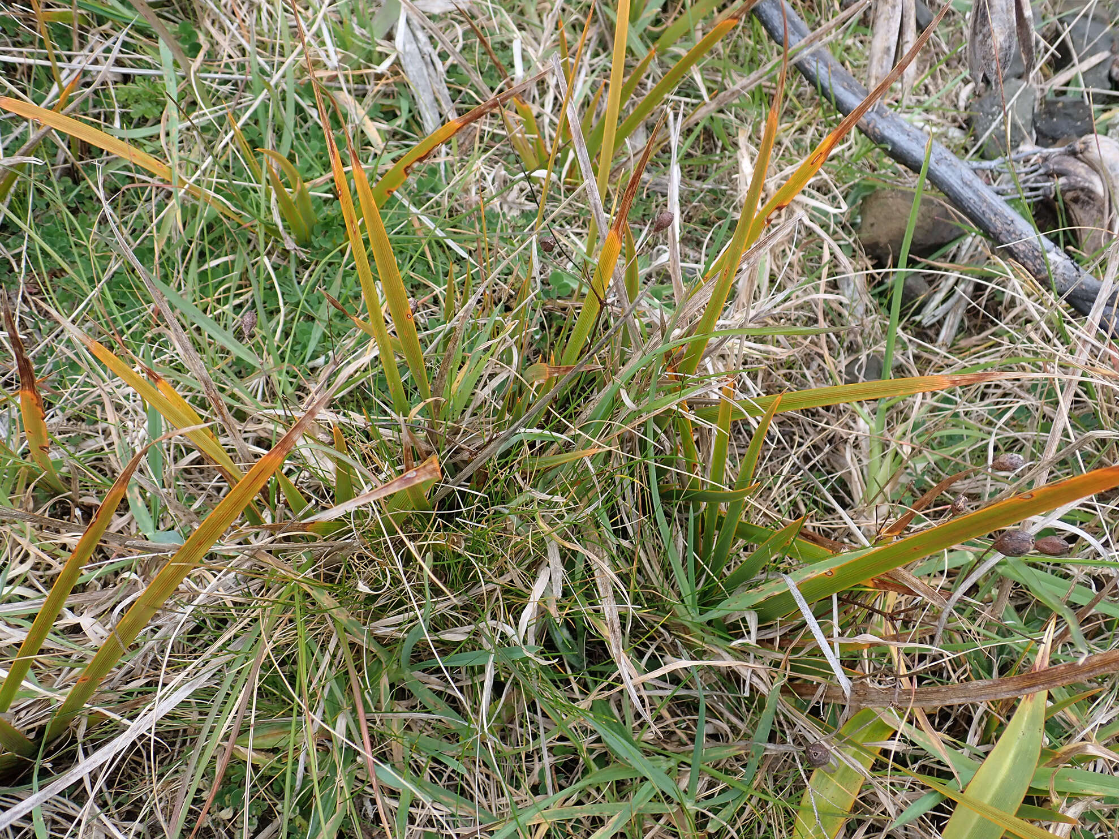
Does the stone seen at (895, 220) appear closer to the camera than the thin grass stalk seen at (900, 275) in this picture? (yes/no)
No
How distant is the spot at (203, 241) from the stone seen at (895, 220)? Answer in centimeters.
Around 30.2 centimeters
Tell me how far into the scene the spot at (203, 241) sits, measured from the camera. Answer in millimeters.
Around 392 millimeters
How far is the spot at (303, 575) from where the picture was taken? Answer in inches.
Around 11.9 inches
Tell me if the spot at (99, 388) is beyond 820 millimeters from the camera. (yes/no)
No
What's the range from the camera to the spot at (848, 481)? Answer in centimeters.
Around 38.2 centimeters
